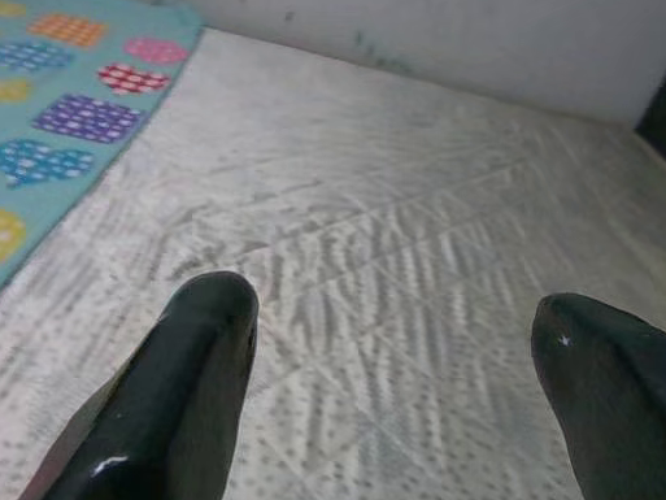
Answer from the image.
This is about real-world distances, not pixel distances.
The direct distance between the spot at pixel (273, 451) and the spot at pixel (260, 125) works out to 65.4cm.
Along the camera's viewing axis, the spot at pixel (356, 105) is 114.8cm out.
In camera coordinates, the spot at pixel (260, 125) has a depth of 97.3cm.
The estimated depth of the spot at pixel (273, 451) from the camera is 46.7cm.
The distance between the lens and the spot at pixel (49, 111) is 84.8cm.
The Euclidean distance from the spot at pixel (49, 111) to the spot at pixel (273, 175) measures 35.9cm.
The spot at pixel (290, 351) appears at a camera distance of 56.4cm.
